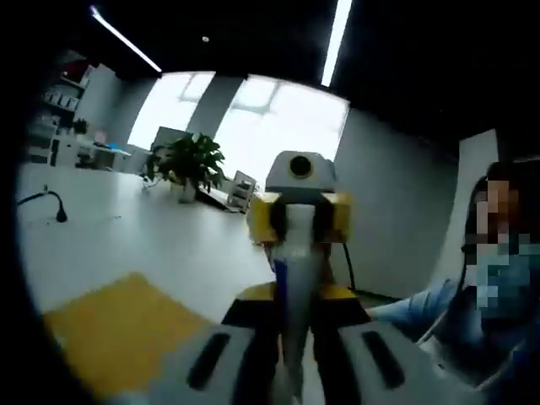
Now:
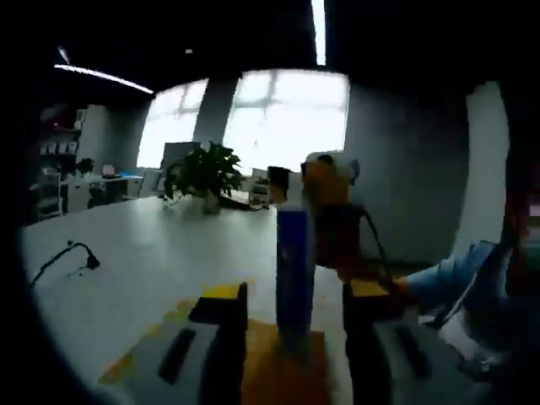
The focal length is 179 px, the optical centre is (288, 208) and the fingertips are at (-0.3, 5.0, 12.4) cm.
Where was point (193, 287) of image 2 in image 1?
[149, 265]
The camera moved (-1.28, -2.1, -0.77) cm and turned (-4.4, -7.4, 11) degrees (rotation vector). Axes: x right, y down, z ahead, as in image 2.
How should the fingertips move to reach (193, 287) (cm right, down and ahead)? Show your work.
Same point in image 1: (149, 265)
Lens distortion: too large to triangulate
Depth by eye ≈ 28.6 cm
Right of the camera ≈ -18.4 cm
Down from the camera ≈ 15.3 cm
Offset = (right, down, depth) − fingertips = (-18.4, 15.3, 28.6) − (-0.3, 5.0, 12.4) = (-18.1, 10.3, 16.2) cm
Is that point where the fingertips would close? no
